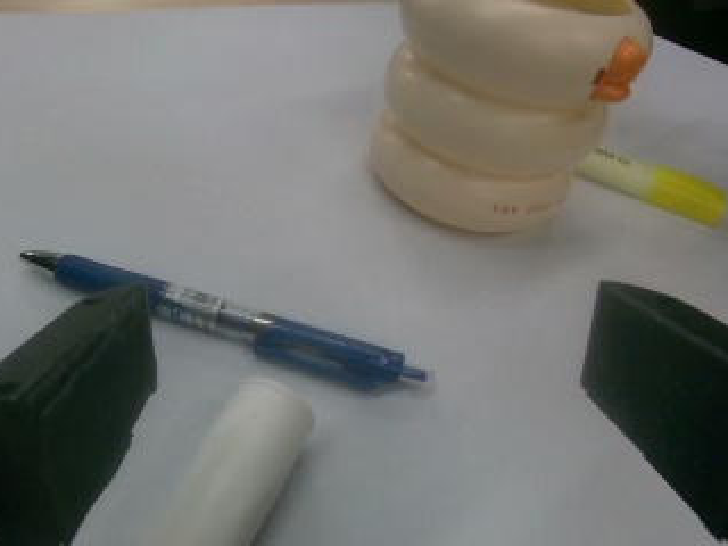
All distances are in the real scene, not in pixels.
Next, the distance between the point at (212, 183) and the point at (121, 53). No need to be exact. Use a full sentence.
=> The straight-line distance between the point at (212, 183) and the point at (121, 53) is 15 cm.
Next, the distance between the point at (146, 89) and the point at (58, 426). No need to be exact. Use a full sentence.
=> The straight-line distance between the point at (146, 89) and the point at (58, 426) is 27 cm.
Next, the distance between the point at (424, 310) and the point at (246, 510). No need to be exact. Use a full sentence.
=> The straight-line distance between the point at (424, 310) and the point at (246, 510) is 11 cm.
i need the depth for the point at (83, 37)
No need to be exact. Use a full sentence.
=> The distance between the lens and the point at (83, 37) is 31 cm.
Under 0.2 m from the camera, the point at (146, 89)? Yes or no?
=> No
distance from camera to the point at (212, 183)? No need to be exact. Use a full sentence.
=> Relative to the camera, the point at (212, 183) sits at a depth of 23 cm.
